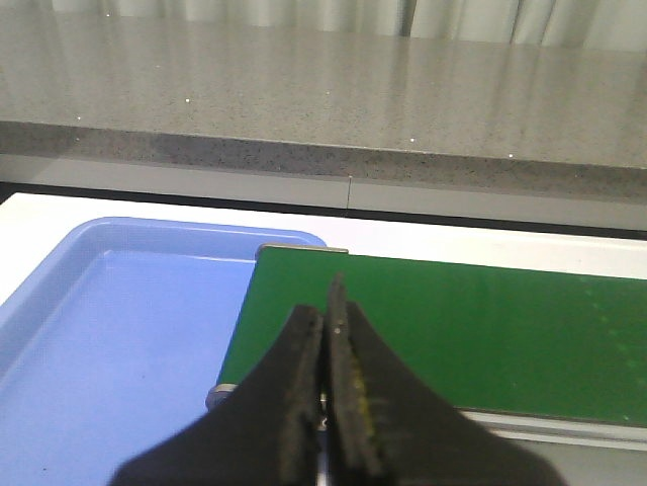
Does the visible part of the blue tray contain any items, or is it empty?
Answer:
The visible part of the tray is empty.
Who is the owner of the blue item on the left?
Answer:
The photograph cannot show this.
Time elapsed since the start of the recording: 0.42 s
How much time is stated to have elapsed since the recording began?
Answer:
0.42 s
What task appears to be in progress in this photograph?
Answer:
A gripper appears to be positioned at a flat green surface, although no object to be handled is clearly visible.
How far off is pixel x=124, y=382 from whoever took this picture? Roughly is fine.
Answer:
Roughly 15 in.
